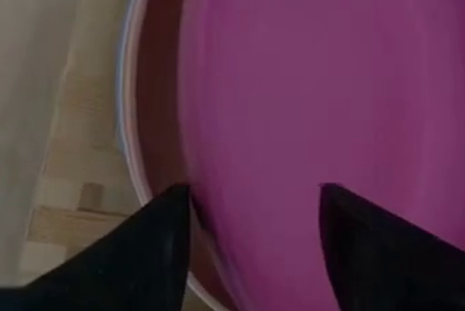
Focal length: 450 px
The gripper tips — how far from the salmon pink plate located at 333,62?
102mm.
